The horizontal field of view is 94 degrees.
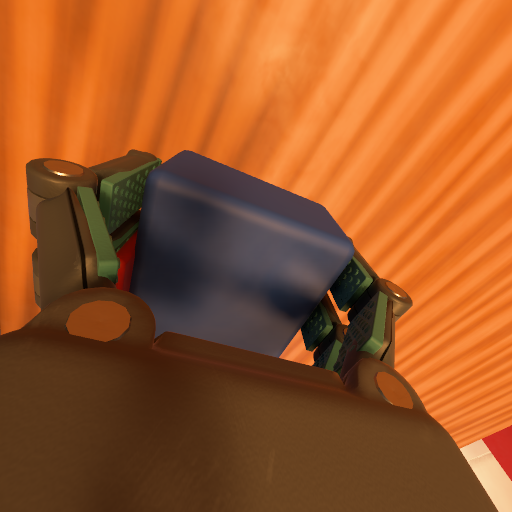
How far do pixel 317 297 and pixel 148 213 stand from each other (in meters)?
0.08

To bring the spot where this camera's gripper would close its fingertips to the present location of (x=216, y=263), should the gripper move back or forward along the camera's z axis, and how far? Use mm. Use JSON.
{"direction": "back", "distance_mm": 28}

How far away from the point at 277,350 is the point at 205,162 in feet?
0.35

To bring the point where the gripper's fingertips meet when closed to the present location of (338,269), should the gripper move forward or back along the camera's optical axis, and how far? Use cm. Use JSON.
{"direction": "back", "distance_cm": 2.5}

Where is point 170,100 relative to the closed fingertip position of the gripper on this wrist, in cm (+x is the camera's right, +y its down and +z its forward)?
(-6.7, -13.3, 8.5)

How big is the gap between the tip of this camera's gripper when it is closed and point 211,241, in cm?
3.5

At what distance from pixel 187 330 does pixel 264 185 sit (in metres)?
0.09

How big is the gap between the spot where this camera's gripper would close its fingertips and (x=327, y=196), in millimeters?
174

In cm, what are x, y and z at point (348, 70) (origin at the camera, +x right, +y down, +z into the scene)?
(8.0, -16.1, 20.6)

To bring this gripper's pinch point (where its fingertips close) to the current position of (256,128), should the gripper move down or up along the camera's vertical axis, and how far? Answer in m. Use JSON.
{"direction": "up", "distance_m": 0.116}

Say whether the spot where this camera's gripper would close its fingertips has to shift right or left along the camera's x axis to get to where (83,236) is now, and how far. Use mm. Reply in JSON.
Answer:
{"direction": "left", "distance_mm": 26}

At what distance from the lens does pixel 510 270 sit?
0.33m

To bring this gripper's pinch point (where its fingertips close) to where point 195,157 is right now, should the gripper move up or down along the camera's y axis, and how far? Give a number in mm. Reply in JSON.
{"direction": "up", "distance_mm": 41}

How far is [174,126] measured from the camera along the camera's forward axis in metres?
0.22

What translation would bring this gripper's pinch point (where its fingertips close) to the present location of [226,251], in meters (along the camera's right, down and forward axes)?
(-0.001, 0.005, -0.031)

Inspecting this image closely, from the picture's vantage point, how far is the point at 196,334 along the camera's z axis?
123mm

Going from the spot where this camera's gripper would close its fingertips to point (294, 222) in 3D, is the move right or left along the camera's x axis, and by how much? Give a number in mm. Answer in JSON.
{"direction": "right", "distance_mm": 26}

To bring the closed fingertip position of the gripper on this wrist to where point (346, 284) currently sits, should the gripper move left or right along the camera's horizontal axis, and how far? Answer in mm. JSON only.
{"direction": "right", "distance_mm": 51}

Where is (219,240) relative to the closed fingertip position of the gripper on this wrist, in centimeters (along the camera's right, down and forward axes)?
(-0.4, 0.1, -3.4)

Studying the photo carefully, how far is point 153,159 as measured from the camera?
10.5 cm
